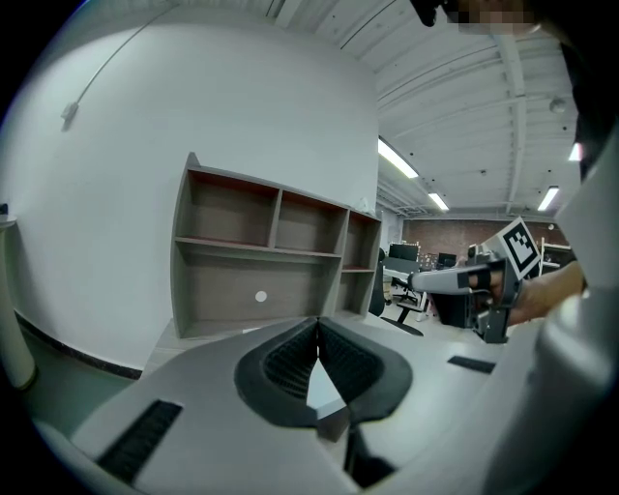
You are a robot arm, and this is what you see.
> Is the distance from the camera to the spot at [353, 131] greater than the distance to the spot at [421, 163]?
nope
> Compare the depth of the spot at [365, 223] and the spot at [311, 143]; which is closer to the camera? Use a full sentence.
Of the spot at [365, 223] and the spot at [311, 143], the camera is closer to the spot at [311, 143].
> Is the spot at [367, 195] at a shallower depth than the spot at [432, 266]?
yep
> Camera-to-spot at [345, 282] range? Measure in cm. Use a full sentence.
From where the picture was taken, the spot at [345, 282] is about 83.5 cm away.
> How far is it from the spot at [345, 282] over to the spot at [367, 195]? Measure in cm. Use a full sentence.
Measured in 3D, the distance from the spot at [345, 282] to the spot at [367, 195] is 56.3 cm.
> What is the distance between the spot at [311, 143] and the spot at [365, 223], measured point to point? Measure in cm. Use a full sentence.
The actual distance between the spot at [311, 143] and the spot at [365, 223] is close to 53.8 cm.
> Distance from the spot at [421, 163] to the spot at [353, 131]? Measure in cm. Use a full sentence.
The spot at [353, 131] and the spot at [421, 163] are 261.4 cm apart.
